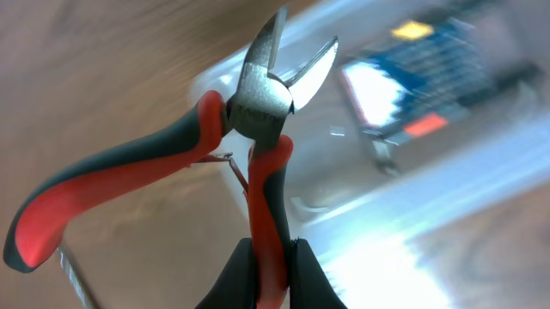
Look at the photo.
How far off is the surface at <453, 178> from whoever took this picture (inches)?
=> about 11.7 inches
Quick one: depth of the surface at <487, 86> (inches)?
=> about 11.4 inches
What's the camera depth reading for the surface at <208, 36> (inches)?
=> about 12.5 inches
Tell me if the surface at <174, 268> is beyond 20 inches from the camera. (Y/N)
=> N
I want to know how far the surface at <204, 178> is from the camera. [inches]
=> about 12.9 inches
